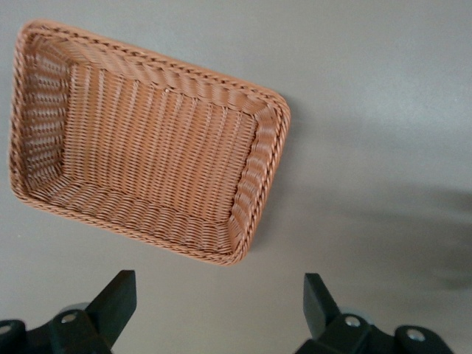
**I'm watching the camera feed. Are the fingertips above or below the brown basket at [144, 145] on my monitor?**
Below.

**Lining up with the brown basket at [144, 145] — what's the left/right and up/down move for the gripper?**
Left 0.129 m; up 0.090 m.

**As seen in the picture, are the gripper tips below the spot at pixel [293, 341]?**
No.

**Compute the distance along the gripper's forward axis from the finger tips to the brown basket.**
Approximately 0.270 m.

